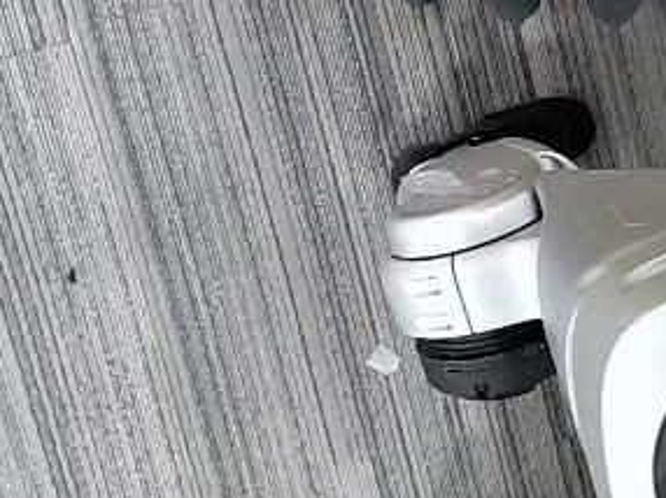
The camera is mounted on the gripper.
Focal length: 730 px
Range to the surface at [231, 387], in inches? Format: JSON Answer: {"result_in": 26.0}
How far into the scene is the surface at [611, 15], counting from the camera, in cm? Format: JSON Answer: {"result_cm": 16.6}
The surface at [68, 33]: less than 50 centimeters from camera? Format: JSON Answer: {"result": false}
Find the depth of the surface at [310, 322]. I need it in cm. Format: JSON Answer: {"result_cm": 65.2}
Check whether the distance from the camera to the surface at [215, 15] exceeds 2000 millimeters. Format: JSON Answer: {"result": false}
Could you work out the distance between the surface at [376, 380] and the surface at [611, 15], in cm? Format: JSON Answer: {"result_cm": 51.9}
